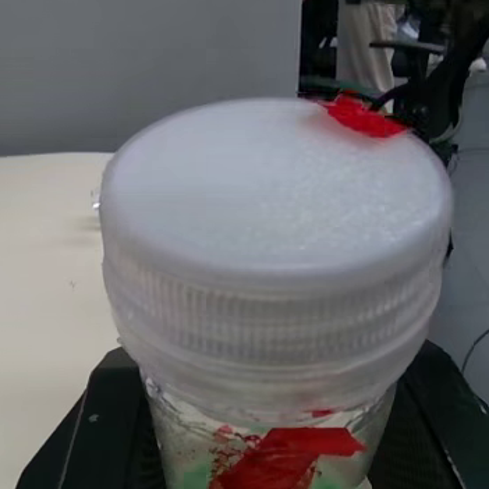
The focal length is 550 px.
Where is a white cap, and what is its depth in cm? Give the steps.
Pixel: (276, 237)
Edges: (103, 263), (441, 255)
Span in pixels = sqrt((441 - 103)^2 + (263 - 255)^2) = 338 px
Real span ≈ 3.5 cm
Depth = focal length * real span / span in pixels = 550 * 3.5 / 338 = 5.7 cm
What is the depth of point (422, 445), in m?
0.063
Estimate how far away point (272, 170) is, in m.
0.060
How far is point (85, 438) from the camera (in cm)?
6.4
